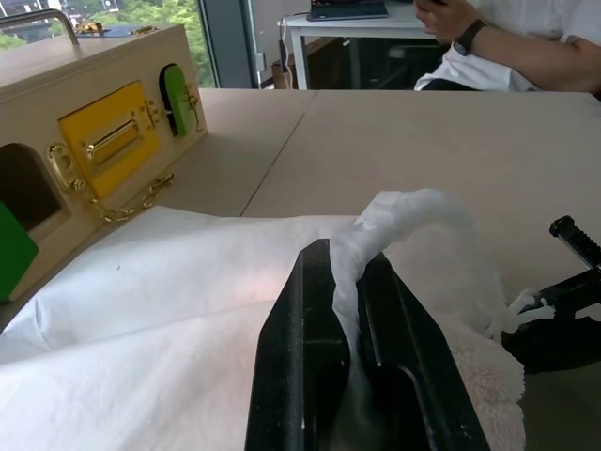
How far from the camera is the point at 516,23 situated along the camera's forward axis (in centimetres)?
76.0

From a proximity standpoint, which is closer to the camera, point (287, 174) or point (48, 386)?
point (48, 386)

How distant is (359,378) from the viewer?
61 millimetres

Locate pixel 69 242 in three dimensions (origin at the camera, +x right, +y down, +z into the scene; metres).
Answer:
(-0.177, 0.012, 0.282)

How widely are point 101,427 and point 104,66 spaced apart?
272mm

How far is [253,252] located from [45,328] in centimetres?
11.4

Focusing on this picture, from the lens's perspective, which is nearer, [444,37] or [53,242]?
[53,242]

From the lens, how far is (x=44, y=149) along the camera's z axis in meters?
0.249

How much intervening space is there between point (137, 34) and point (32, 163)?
0.536 ft

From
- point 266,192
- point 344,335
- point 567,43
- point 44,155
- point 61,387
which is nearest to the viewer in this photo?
point 344,335

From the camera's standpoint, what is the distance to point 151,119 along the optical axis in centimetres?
34.9

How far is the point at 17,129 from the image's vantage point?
22.7 cm

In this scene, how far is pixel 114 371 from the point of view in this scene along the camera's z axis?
123 millimetres

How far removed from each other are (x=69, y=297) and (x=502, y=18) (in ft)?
3.085

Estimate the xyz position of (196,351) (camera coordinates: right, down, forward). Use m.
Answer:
(-0.031, 0.037, 0.108)

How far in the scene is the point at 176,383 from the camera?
107 millimetres

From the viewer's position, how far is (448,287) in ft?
0.319

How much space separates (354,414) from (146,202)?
0.317m

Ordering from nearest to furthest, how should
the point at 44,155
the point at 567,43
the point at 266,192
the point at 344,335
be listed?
the point at 344,335 → the point at 44,155 → the point at 266,192 → the point at 567,43

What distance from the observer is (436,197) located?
8.5 cm

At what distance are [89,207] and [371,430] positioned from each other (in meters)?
0.299

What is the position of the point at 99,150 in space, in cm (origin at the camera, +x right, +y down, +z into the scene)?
(-16.0, -6.1, 29.3)
